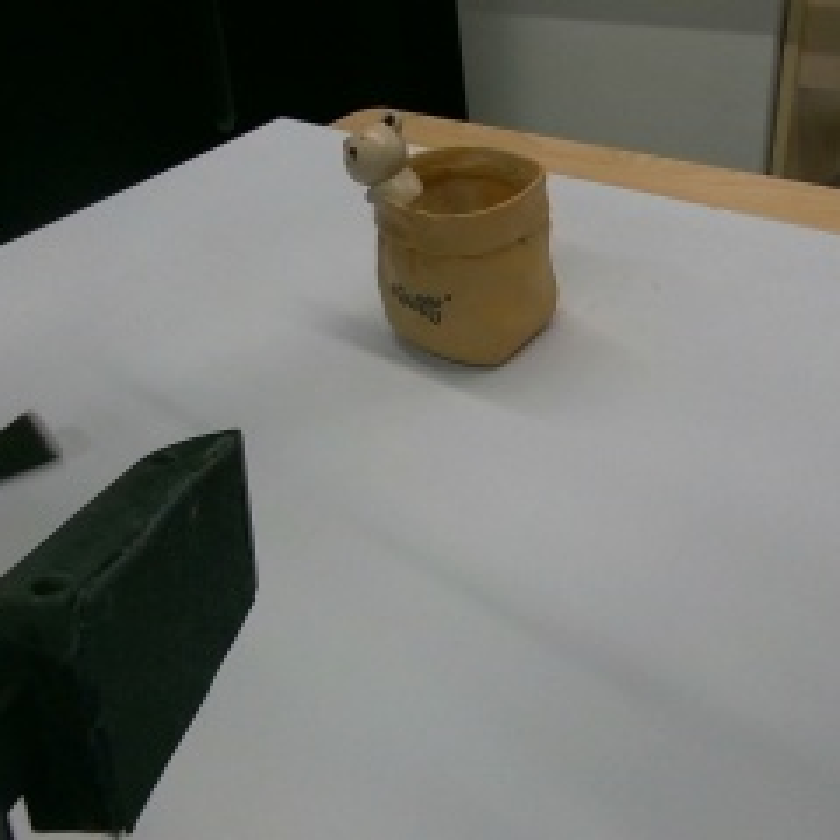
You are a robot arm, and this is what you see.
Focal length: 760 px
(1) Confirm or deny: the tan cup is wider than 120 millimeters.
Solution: No
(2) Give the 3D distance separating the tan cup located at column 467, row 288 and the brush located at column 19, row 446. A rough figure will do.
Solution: It comes to 207 millimeters.
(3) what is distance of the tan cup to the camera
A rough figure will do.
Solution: Estimated at 319 millimeters.
